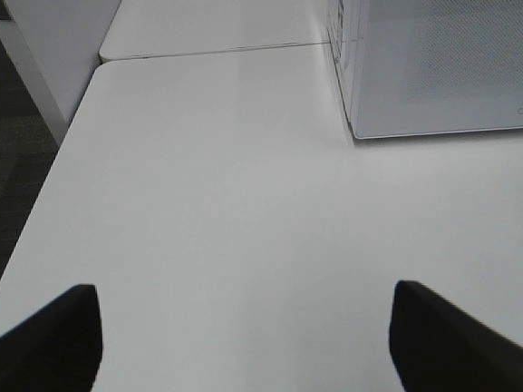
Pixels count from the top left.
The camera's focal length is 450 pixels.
I can touch the microwave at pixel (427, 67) with my fingertips by moving 0.18 metres right, 0.04 metres up and 0.34 metres forward.
